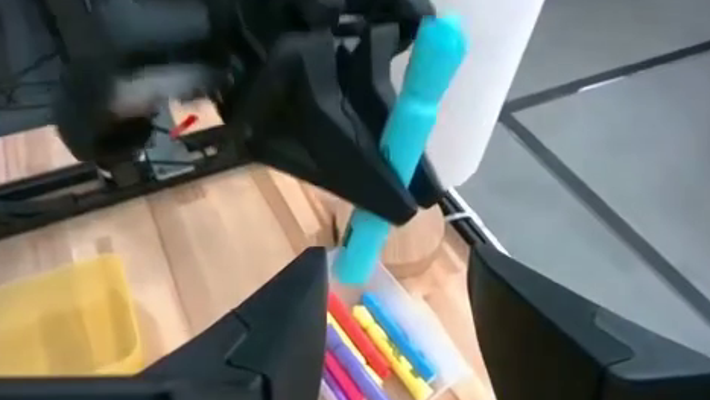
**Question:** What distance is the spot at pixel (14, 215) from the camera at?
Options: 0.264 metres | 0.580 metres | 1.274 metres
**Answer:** 0.580 metres

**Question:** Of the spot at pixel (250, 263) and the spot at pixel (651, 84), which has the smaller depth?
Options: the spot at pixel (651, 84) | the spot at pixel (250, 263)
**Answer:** the spot at pixel (250, 263)

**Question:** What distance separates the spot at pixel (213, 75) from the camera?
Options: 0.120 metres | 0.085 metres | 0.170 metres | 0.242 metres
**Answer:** 0.170 metres

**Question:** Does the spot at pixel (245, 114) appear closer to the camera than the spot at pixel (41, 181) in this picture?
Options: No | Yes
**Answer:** Yes

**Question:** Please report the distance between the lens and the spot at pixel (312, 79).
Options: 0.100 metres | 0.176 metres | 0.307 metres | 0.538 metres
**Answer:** 0.176 metres

